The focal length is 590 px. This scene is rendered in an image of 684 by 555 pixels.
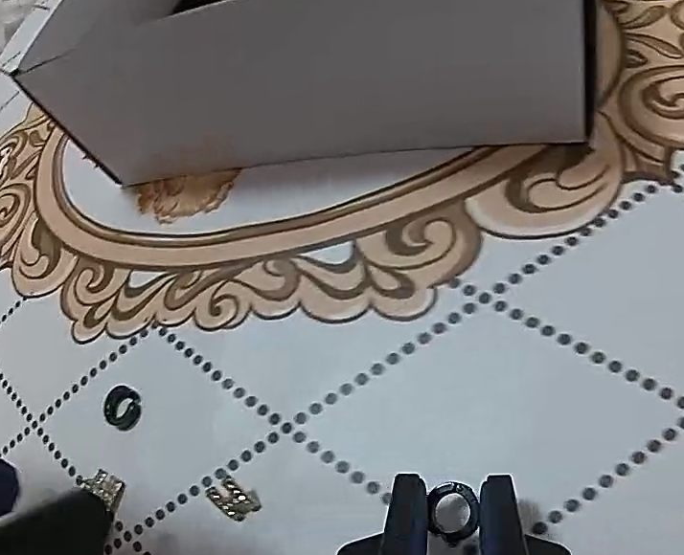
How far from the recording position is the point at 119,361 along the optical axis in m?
0.186

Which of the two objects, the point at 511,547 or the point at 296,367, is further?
the point at 296,367

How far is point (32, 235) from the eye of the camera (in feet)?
0.780

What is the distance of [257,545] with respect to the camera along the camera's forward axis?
0.142 meters

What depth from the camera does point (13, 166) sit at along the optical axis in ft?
0.894

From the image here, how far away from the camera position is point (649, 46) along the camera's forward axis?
0.567 ft

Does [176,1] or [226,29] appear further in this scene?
[176,1]

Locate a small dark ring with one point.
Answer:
[454,518]

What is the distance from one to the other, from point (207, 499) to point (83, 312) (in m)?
0.090

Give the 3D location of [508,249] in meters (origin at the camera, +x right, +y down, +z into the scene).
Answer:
(0.045, -0.008, 0.156)

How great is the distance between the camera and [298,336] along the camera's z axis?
166 mm

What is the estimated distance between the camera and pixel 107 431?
0.577 feet

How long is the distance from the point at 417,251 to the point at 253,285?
0.168 feet

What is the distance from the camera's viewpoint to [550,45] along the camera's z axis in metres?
0.133

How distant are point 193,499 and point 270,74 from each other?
0.395ft

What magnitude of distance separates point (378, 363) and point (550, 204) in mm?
65

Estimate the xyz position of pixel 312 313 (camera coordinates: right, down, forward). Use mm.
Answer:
(-8, 10, 167)

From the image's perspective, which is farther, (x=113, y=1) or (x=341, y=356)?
(x=113, y=1)
